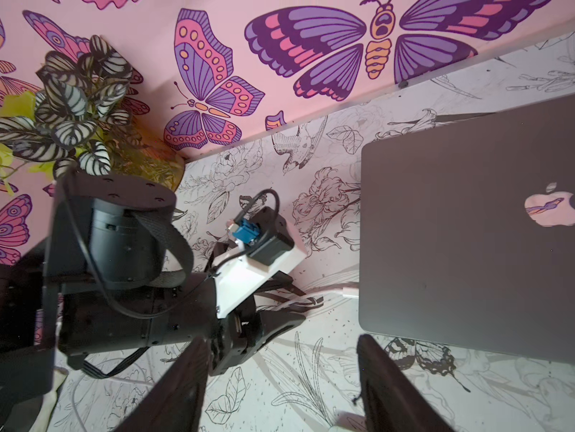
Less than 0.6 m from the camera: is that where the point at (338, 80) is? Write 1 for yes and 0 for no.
1
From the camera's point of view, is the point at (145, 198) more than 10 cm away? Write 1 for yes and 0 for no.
1
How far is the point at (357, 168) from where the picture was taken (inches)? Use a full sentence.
In camera coordinates, the point at (357, 168) has a depth of 13.1 in.
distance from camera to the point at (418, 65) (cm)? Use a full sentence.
Measured from the camera, the point at (418, 65) is 35.7 cm away.
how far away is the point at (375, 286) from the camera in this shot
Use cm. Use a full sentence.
The estimated depth of the point at (375, 286) from the camera is 24.9 cm.
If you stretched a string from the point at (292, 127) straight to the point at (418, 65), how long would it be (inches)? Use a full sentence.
The vector from the point at (292, 127) to the point at (418, 65) has a length of 8.1 in.
